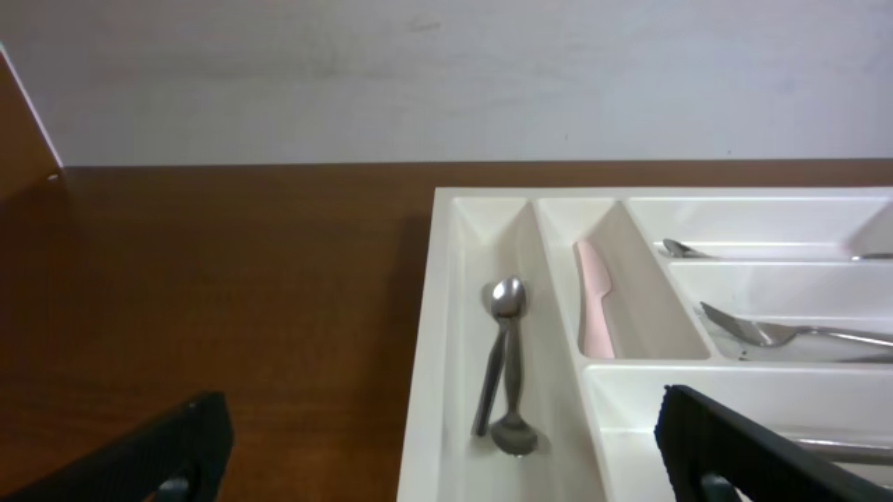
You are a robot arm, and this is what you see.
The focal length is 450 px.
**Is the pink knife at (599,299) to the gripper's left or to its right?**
Easy: right.

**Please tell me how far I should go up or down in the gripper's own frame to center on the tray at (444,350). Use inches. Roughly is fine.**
The gripper's vertical error to the tray at (444,350), expressed in its own frame, is 4 in down.

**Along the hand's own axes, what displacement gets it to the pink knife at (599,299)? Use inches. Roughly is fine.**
Move 5 in right, 5 in down and 9 in forward.

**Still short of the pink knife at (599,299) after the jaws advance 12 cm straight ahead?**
Yes

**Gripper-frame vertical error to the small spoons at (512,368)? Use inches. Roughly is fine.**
It's 5 in down.

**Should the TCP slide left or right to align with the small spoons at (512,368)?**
That's right.

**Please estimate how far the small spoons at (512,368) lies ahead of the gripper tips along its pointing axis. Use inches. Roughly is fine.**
7 in.

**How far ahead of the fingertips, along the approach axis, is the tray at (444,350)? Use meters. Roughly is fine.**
Approximately 0.14 m.

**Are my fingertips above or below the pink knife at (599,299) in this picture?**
The fingertips appear below the pink knife at (599,299) in the picture.

